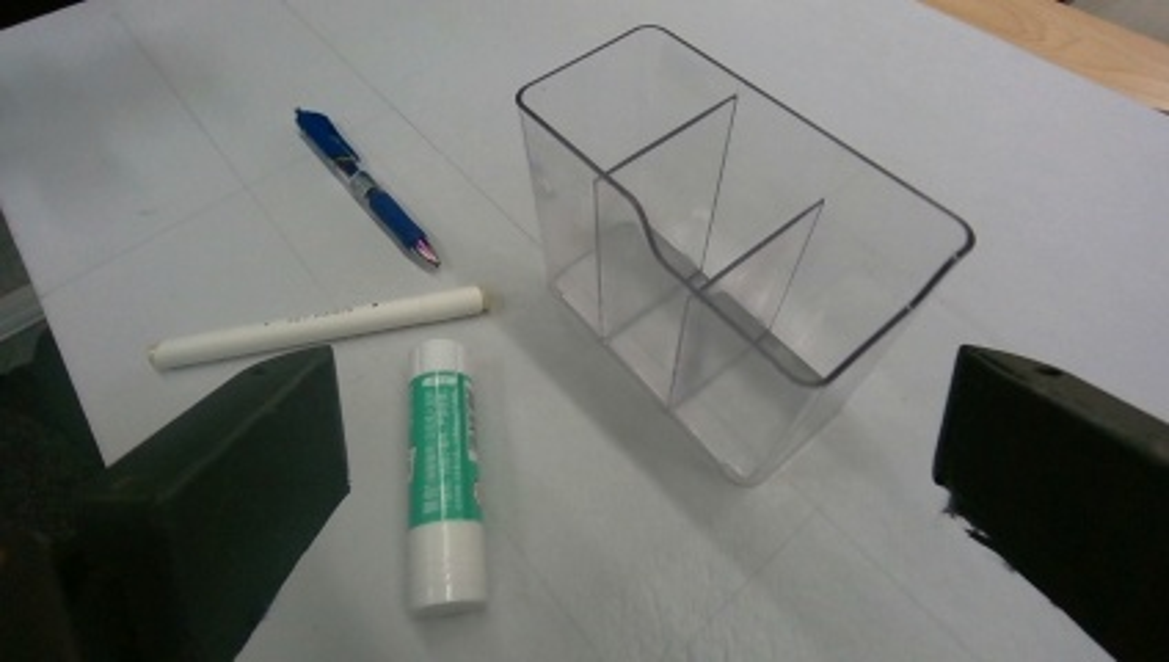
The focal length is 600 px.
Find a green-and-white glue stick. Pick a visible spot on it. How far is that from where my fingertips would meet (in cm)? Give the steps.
Where the fingertips would meet: at (630, 365), depth ≈ 11.2 cm
Green-and-white glue stick: at (445, 467), depth ≈ 20.7 cm
Ahead = object depth − fingertip depth = 20.7 − 11.2 = 9.5 cm
Right of the fingertips ≈ -5.7 cm
Down from the fingertips ≈ 4.1 cm
Distance = √(ahead² + right² + down²) = √(9.5² + (-5.7)² + 4.1²) = 11.8 cm
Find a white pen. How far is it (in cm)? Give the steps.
Pixel: (321, 326)
Edges: (149, 358), (488, 298)
Size in the image = √((488 − 149)² + (358 − 298)²) = 344 px
Real size ≈ 14.6 cm
Depth = focal length × real size / size in the image = 600 × 14.6 / 344 = 25.5 cm
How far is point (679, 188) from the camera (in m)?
0.21
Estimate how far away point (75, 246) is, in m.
0.30
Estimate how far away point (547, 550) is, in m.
0.21
